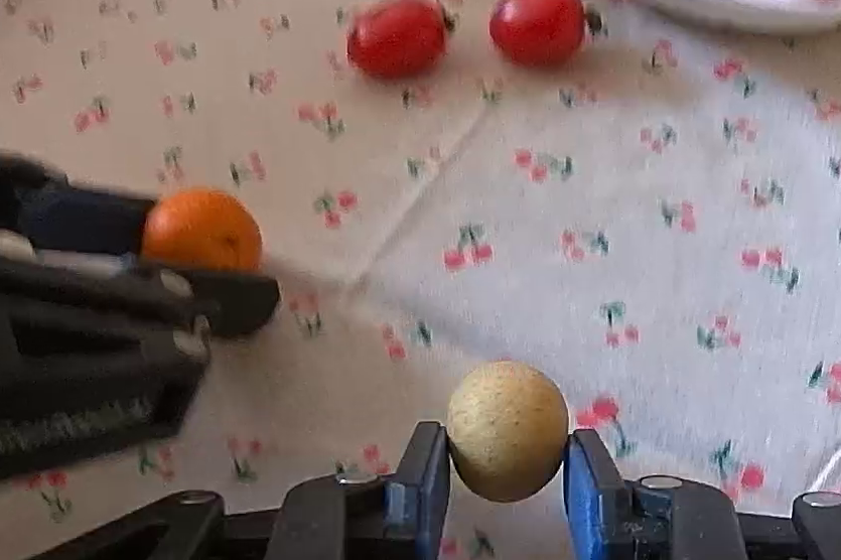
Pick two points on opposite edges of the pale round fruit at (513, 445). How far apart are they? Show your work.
Actual size ≈ 2.7 cm
Opposite edges: (493, 362), (526, 499)
Size in pixels = √((526 - 493)² + (499 - 362)²) = 141 px
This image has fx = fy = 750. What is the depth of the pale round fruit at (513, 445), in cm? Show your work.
Depth = focal length · actual size / size in pixels = 750 · 2.7 / 141 = 14.4 cm
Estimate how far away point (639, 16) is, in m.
0.295
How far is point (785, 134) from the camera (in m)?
0.257
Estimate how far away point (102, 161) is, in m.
0.244
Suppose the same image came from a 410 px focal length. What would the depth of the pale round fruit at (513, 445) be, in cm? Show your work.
Depth = focal length · actual size / size in pixels = 410 · 2.7 / 141 = 7.9 cm
